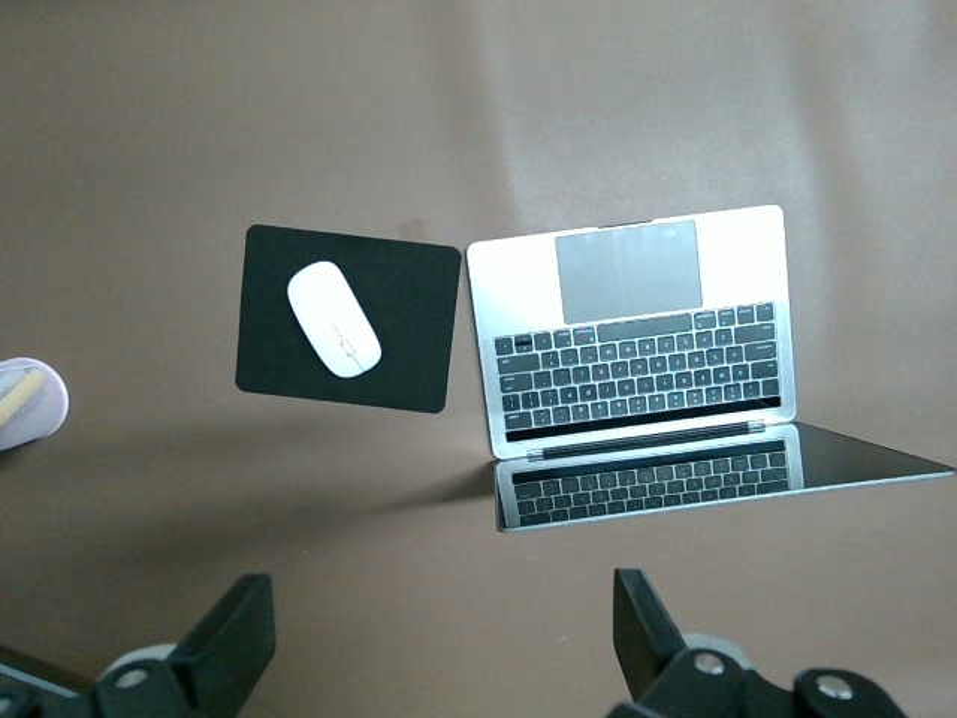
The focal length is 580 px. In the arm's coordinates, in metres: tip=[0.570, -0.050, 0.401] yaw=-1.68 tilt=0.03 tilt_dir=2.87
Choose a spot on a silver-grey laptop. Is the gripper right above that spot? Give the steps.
Silver-grey laptop: at (633, 337)
Spot straight below the gripper: (475, 379)
Offset right in the picture: about 0.154 m
Offset up in the picture: about 0.039 m
Picture right, in the arm's axes = (cos(yaw), sin(yaw)) = (cos(-1.68), sin(-1.68)) = (-0.109, -0.994)
Picture up, in the arm's axes = (-sin(yaw), cos(yaw)) = (0.994, -0.109)
Move = offset right * picture right + offset up * picture up = 0.154 * (-0.109, -0.994) + 0.039 * (0.994, -0.109) = (0.022, -0.157) m
Goal = tip + move = (0.570, -0.050) + (0.022, -0.157) = (0.592, -0.207) m
Distance to move = sqrt(0.022^2 + (-0.157)^2) = 0.159 m
Lined up (within 0.02 m)? 0.159 >= 0.02, so no
